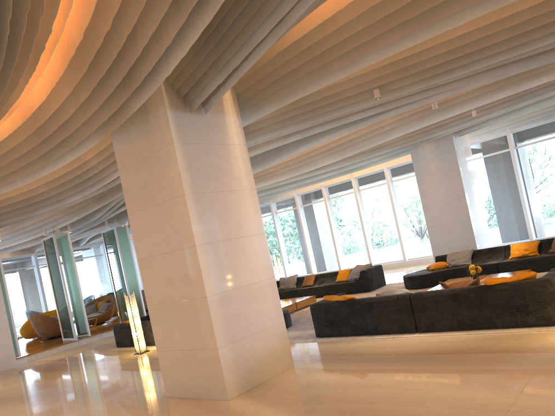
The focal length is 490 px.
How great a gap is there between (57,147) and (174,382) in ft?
12.2

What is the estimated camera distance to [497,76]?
7.79 metres

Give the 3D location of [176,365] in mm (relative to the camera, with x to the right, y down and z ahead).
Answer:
(-1306, 2040, 6267)

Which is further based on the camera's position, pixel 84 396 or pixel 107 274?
pixel 107 274

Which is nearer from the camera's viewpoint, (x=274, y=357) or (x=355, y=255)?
(x=274, y=357)

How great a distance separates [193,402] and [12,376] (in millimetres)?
7693

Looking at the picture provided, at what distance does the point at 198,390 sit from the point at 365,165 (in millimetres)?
11012

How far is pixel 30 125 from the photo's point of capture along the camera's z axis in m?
6.69

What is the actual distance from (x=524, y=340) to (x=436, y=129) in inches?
293

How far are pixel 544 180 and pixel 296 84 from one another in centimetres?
1065

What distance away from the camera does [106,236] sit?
16.6 metres

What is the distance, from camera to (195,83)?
5763 mm

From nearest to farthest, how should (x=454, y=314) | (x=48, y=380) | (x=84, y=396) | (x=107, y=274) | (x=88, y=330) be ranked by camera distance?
(x=454, y=314) → (x=84, y=396) → (x=48, y=380) → (x=88, y=330) → (x=107, y=274)

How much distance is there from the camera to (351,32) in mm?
5421

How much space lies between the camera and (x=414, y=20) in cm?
524

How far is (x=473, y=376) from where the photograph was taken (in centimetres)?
469

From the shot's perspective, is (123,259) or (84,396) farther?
(123,259)

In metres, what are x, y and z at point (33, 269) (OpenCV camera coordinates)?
(-10.40, 2.63, 21.12)

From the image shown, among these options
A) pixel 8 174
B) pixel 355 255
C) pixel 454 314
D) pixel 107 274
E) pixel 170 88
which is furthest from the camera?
pixel 107 274

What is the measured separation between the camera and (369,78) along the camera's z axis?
7215 mm

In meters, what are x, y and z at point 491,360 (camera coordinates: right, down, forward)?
(2.27, 1.61, 5.02)

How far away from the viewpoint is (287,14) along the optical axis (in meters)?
4.28

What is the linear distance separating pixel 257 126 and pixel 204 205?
2.72 metres
